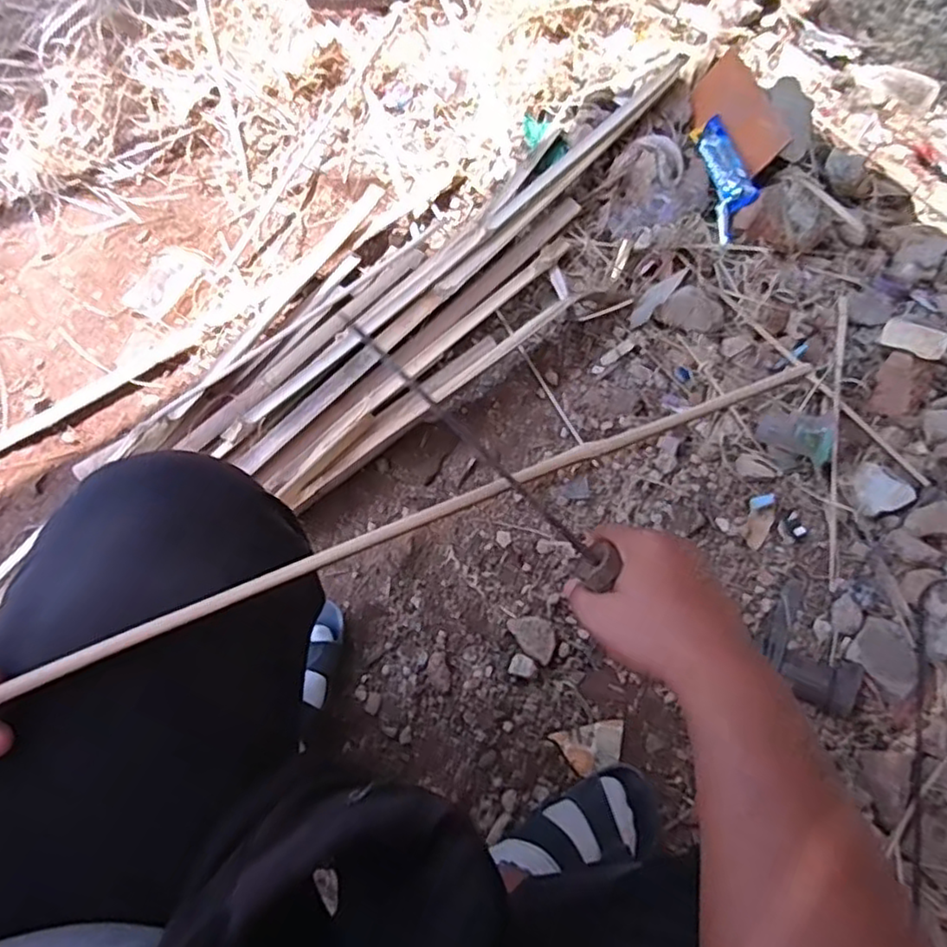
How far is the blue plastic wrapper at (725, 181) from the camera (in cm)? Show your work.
Opposite edges: (701, 127), (731, 241)
Actual size ≈ 17.3 cm
Size in pixels = √((731 - 701)² + (241 - 127)²) = 118 px
Focal length ≈ 660 px
Depth = focal length × actual size / size in pixels = 660 × 17.3 / 118 = 96.8 cm
